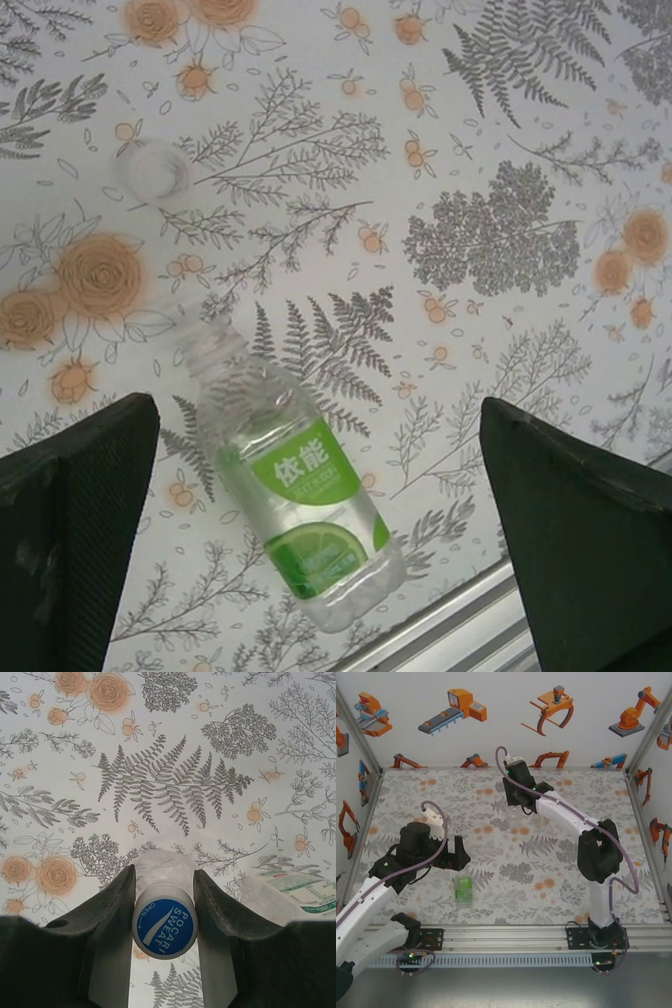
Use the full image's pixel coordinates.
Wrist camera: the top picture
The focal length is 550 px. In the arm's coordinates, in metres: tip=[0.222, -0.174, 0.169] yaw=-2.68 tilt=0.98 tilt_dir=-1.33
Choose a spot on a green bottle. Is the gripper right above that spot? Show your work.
Green bottle: pixel (303, 513)
Where the gripper would land: (233, 393)
Error right in the image: about 0.026 m
Error up in the image: about -0.055 m
Image right, in the arm's axes = (cos(yaw), sin(yaw)) = (cos(-2.68), sin(-2.68)) = (-0.895, -0.445)
Image up, in the arm's axes = (-sin(yaw), cos(yaw)) = (0.445, -0.895)
Move = error right * image right + error up * image up = 0.026 * (-0.895, -0.445) + (-0.055) * (0.445, -0.895) = (-0.048, 0.038) m
New position = tip + move = (0.222, -0.174) + (-0.048, 0.038) = (0.174, -0.136) m
Distance to move = sqrt((-0.048)^2 + 0.038^2) = 0.061 m
Lined up (within 0.02 m)? 0.061 >= 0.02, so no
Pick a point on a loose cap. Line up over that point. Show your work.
Loose cap: pixel (153, 170)
Where the gripper would land: (233, 393)
Error right in the image: about -0.043 m
Error up in the image: about 0.118 m
Image right, in the arm's axes = (cos(yaw), sin(yaw)) = (cos(-2.68), sin(-2.68)) = (-0.895, -0.445)
Image up, in the arm's axes = (-sin(yaw), cos(yaw)) = (0.445, -0.895)
Move = error right * image right + error up * image up = -0.043 * (-0.895, -0.445) + 0.118 * (0.445, -0.895) = (0.091, -0.086) m
New position = tip + move = (0.222, -0.174) + (0.091, -0.086) = (0.313, -0.260) m
Distance to move = sqrt(0.091^2 + (-0.086)^2) = 0.125 m
Lined up already (within 0.02 m)? 0.125 >= 0.02, so no
